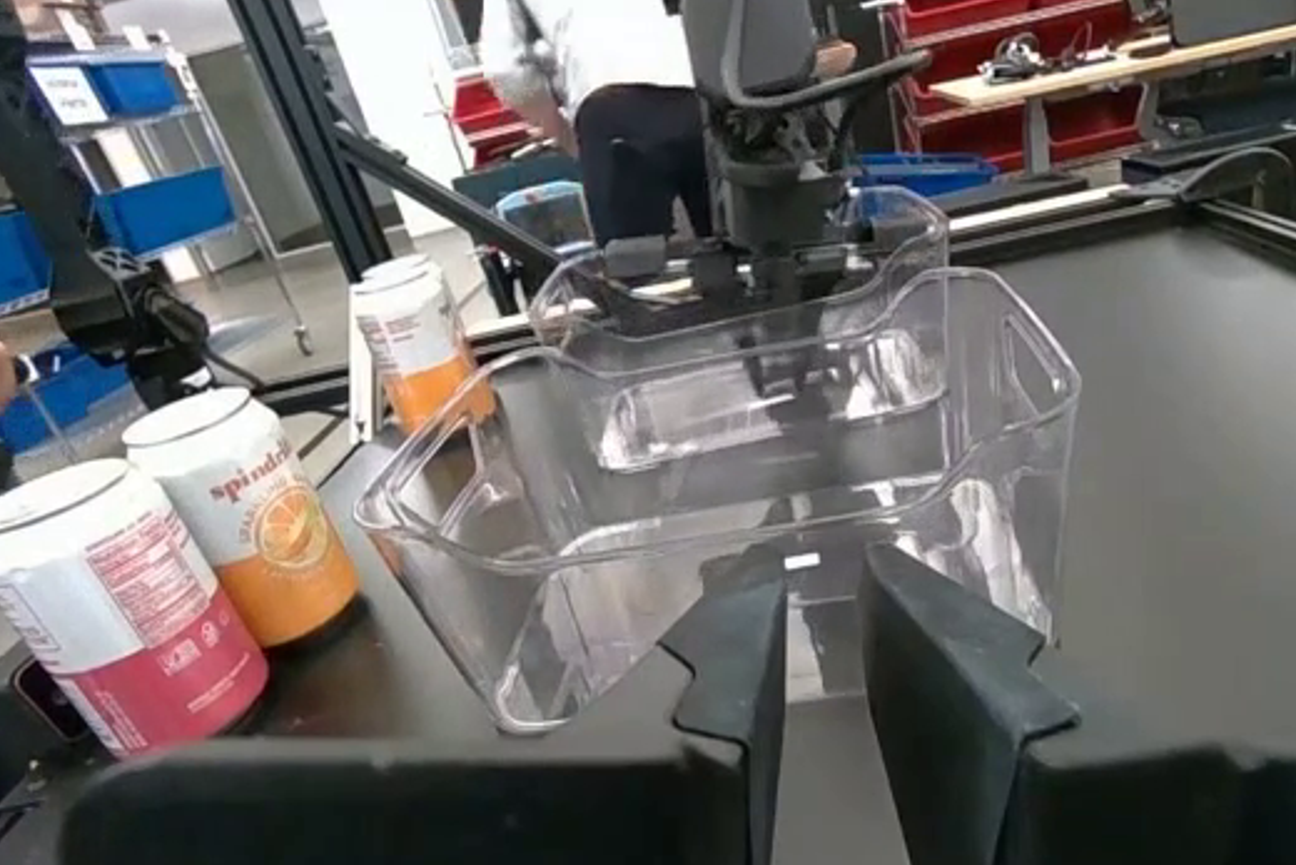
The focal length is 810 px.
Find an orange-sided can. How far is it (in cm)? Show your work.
Position in the image: (402, 300)
Opposite edges: (371, 358), (459, 322)
Size in the image = sqrt((459 - 371)**2 + (358 - 322)**2) = 95 px
Actual size ~ 6.9 cm
Distance from the camera = focal length * actual size / size in the image = 810 * 6.9 / 95 = 58.8 cm
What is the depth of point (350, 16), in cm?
416.7
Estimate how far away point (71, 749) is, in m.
0.370
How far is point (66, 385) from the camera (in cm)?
390.8
